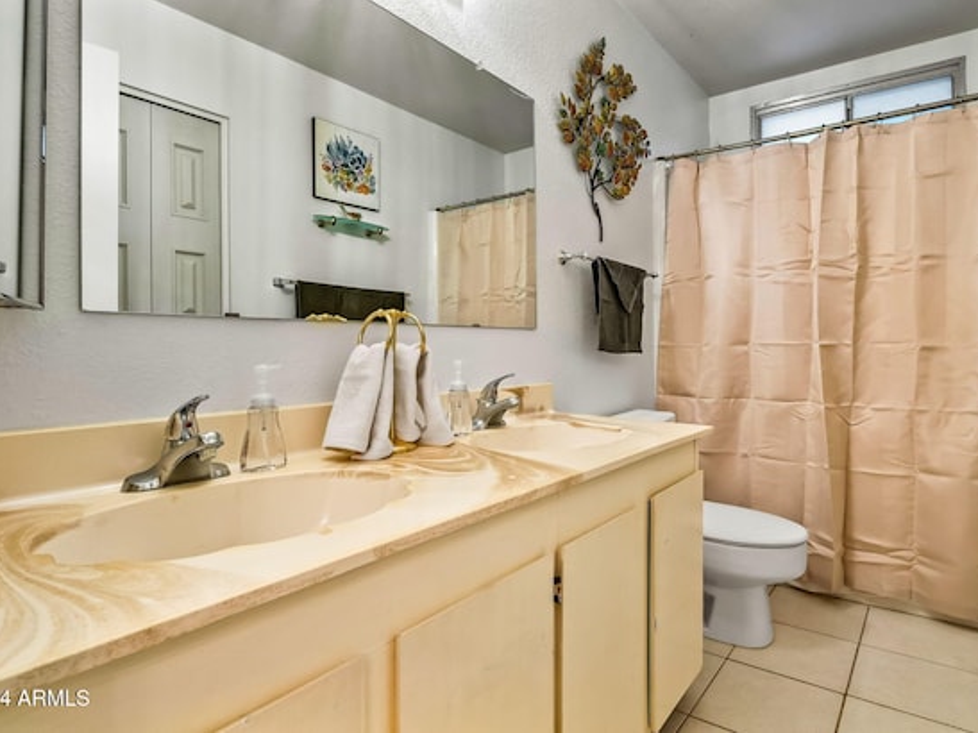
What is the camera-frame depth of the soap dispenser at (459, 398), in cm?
128.2
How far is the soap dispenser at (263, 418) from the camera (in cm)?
91.8
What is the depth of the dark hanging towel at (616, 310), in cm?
192.5
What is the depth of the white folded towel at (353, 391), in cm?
100.9
